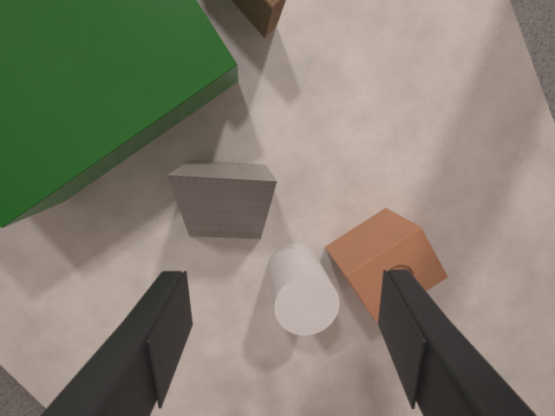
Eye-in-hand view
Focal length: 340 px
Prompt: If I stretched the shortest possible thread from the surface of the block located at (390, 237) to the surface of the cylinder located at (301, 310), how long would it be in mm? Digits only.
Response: 11

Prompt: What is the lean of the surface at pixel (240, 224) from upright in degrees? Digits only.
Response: 36

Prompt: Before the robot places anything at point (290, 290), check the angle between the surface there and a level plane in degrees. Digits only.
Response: 0

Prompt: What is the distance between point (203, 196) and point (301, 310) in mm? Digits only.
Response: 105

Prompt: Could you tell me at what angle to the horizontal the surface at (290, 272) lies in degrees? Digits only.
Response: 90

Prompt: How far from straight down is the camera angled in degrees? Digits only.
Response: 15

